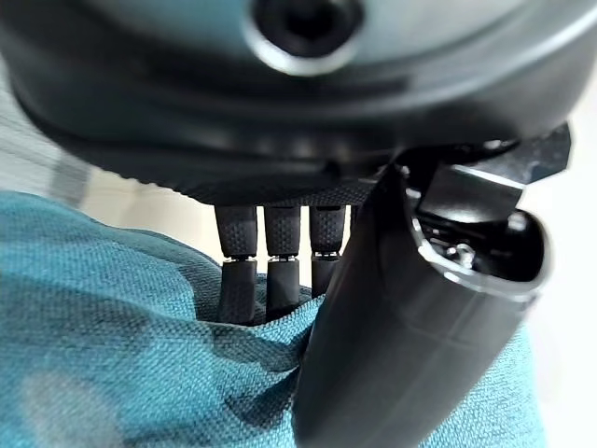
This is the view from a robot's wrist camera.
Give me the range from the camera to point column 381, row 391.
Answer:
7.1 cm
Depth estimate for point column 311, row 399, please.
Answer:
8.4 cm
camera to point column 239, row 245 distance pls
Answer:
12.3 cm
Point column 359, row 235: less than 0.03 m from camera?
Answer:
nope
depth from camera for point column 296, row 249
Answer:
13.7 cm
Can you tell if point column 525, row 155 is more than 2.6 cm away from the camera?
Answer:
yep
